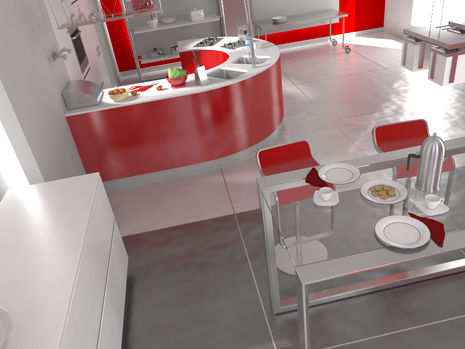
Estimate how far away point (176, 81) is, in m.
4.060
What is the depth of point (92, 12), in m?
3.560
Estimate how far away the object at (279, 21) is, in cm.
722.5
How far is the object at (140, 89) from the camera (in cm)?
422.5
